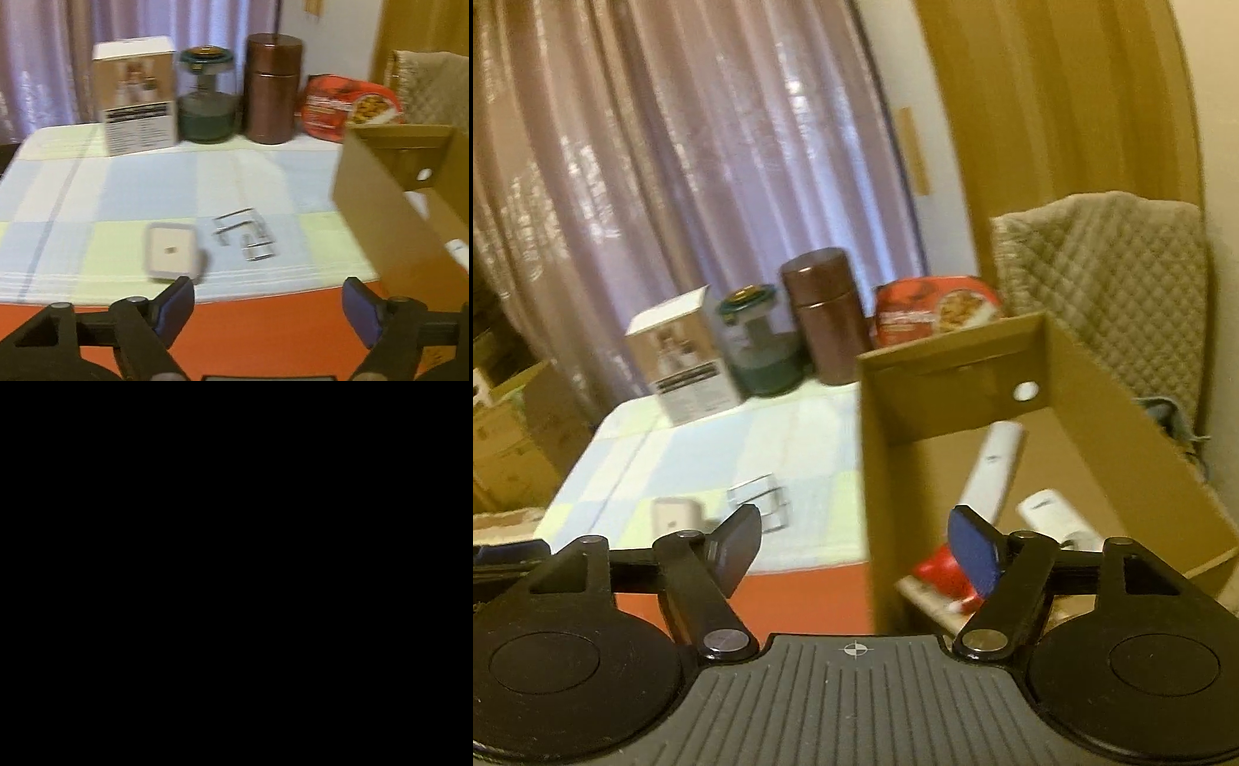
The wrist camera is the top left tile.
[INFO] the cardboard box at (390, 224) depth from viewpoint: 354 mm
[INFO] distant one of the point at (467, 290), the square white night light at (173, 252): the square white night light at (173, 252)
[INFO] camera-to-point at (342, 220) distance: 482 mm
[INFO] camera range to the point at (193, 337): 334 mm
